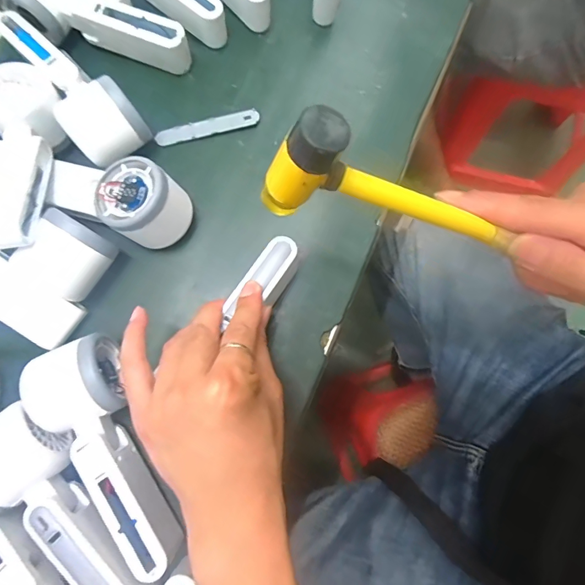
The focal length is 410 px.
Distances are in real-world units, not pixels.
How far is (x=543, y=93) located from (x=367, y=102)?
1.818ft

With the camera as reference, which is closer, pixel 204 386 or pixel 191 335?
pixel 204 386

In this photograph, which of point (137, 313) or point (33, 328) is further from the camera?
point (33, 328)

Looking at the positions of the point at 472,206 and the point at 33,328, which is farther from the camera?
the point at 33,328

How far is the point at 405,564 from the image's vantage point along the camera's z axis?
422 mm

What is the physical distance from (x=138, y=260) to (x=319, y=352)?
17.5cm

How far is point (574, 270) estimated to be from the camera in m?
0.216

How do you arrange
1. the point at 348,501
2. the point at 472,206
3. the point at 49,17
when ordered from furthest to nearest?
1. the point at 348,501
2. the point at 49,17
3. the point at 472,206

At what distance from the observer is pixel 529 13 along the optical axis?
22.20 inches

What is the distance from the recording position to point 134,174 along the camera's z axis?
31.4 centimetres

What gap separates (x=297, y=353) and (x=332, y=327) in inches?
1.43

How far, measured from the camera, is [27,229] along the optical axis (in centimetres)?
29.3

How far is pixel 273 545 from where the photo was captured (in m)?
0.239

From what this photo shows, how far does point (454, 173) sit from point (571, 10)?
42.9 cm

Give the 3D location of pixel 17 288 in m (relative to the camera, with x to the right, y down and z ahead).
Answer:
(-0.214, -0.003, 0.326)

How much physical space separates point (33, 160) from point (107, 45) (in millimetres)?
145

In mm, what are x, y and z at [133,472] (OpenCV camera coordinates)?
(-110, 125, 292)

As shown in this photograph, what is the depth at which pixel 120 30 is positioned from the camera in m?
0.354

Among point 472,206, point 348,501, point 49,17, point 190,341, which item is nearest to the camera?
point 472,206

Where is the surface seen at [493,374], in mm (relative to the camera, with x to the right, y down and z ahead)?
(234, 95, 470)

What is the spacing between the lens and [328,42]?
1.276 ft

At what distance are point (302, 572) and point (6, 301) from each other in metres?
0.411

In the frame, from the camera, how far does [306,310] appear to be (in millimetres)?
341
